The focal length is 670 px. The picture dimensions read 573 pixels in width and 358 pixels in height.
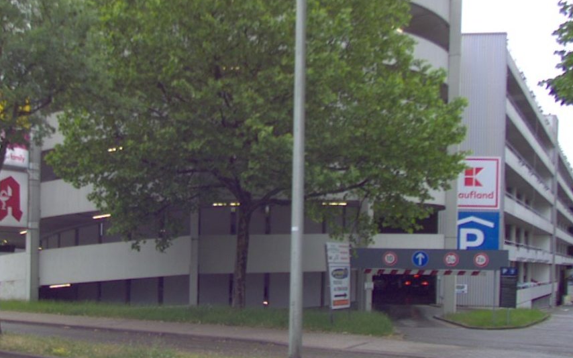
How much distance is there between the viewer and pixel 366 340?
16192 mm

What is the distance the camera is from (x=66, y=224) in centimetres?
3034

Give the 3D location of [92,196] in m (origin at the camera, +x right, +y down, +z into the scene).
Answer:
(-6.46, 0.53, 21.84)

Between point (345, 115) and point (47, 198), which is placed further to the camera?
point (47, 198)

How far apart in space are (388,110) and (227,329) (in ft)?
22.9

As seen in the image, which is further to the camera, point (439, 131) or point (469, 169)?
point (469, 169)

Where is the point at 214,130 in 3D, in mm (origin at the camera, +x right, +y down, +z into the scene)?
(-1947, -1260, 18055)

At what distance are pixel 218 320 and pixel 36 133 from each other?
9043 millimetres

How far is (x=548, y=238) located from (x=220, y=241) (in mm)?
55153

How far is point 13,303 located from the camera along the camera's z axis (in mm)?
25311

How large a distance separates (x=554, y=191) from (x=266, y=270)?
5455cm

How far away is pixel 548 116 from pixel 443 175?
60433 millimetres

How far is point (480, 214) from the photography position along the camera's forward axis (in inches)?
1654

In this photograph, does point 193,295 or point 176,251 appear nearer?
point 176,251

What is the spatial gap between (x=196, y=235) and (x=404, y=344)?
12136 millimetres

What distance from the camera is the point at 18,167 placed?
87.7 feet

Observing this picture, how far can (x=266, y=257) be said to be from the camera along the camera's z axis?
27.0 metres

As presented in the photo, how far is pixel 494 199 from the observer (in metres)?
42.2

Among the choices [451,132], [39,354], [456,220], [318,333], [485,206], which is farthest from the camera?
[485,206]

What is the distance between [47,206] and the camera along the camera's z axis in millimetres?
27530

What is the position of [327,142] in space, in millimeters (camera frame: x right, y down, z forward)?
(946, -848, 17309)

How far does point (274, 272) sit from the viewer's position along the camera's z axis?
27.1 meters

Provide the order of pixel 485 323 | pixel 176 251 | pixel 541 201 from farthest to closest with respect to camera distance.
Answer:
pixel 541 201 > pixel 485 323 > pixel 176 251
